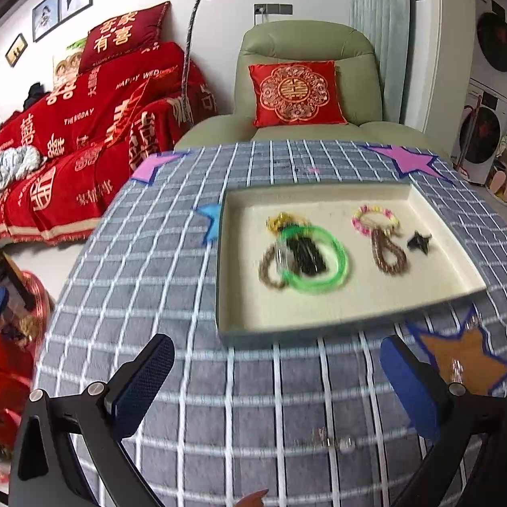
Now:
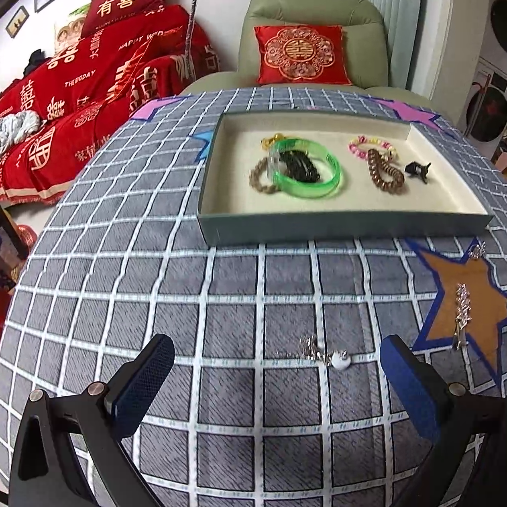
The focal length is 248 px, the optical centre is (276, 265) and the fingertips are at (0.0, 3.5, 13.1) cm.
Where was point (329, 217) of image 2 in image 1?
[337, 324]
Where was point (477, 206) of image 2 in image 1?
[475, 277]
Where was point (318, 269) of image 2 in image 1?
[327, 370]
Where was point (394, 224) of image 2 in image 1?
[396, 317]
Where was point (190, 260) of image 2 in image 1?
[212, 364]
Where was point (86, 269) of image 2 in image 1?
[110, 362]
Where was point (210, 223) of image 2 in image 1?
[229, 336]
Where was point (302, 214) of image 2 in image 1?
[313, 327]
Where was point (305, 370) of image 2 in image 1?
[318, 456]
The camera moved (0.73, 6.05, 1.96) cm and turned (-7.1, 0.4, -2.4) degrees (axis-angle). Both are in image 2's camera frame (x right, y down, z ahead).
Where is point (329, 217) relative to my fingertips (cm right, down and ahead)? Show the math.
Match in image 1: (337, 324)
Lens distortion: small
Corrected for the turn = (337, 324) rotated by (7.1, -0.4, 2.4) degrees = (332, 295)
Disparity in y = 295 − 217 = 78 px
Pixels from centre = 295 − 265 = 30 px
Depth = (focal length × move down − pixels from centre × move ahead) ÷ disparity = (248 × 6.05 − 30 × 1.96) ÷ 78 = (1500.4 − 58.8) ÷ 78 = 1441.6 ÷ 78 = 18.5 cm
Right of the camera = (x − centre x) × depth ÷ focal length = (329 − 276) × 18.5 ÷ 248 = 4.0 cm
Down from the camera = (y − centre y) × depth ÷ focal length = (217 − 265) × 18.5 ÷ 248 = -3.6 cm
Offset = (right, down, depth) − fingertips = (4.0, -3.6, 18.5) − (0.0, 3.5, 13.1) = (4.0, -7.1, 5.4) cm
Between the fingers? no
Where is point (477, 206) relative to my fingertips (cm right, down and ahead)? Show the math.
Match in image 1: (475, 277)
Lens distortion: too large to triangulate
Depth ≈ 20.7 cm
Right of the camera ≈ 22.7 cm
Down from the camera ≈ -6.6 cm
Offset = (right, down, depth) − fingertips = (22.7, -6.6, 20.7) − (0.0, 3.5, 13.1) = (22.7, -10.1, 7.6) cm
Between the fingers? no
